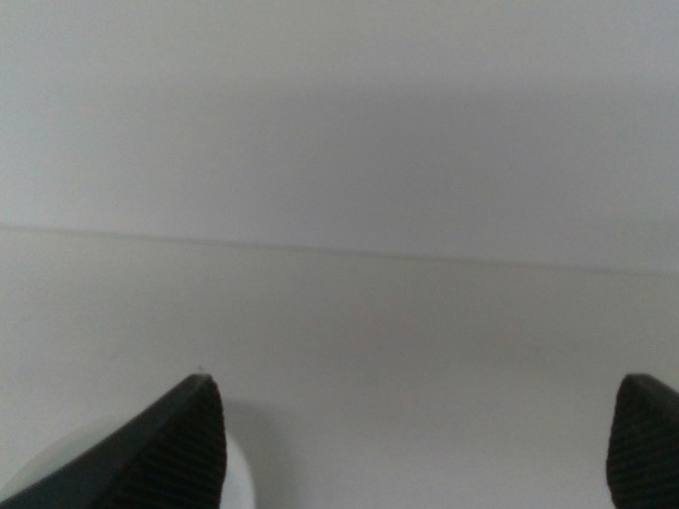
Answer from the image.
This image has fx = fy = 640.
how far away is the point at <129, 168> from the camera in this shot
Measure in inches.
25.9

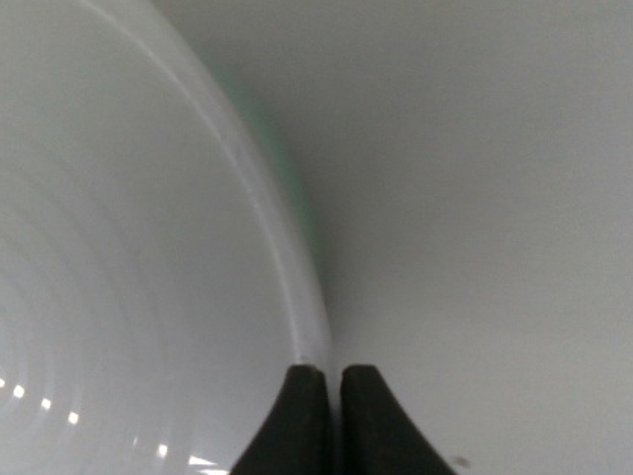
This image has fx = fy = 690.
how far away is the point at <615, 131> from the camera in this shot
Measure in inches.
8.4

